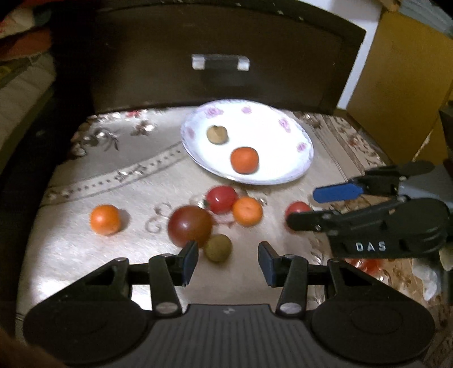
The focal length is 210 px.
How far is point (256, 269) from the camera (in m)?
0.191
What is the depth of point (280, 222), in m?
0.228
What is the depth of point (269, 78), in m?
0.328
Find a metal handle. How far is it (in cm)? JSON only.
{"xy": [220, 62], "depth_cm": 27.6}
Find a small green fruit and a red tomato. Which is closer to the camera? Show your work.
Small green fruit: at (218, 248), depth ≈ 18.0 cm
Red tomato: at (221, 199), depth ≈ 21.2 cm
Depths: 18.0 < 21.2
Closer: small green fruit
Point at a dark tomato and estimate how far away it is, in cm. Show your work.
Location: (190, 226)
Opposite edges: (168, 221), (211, 232)
Size in the image = √((211 − 168)² + (232 − 221)²) = 44 px
Actual size ≈ 3.9 cm
Distance from the camera = focal length × actual size ÷ size in the image = 210 × 3.9 ÷ 44 = 18.6 cm
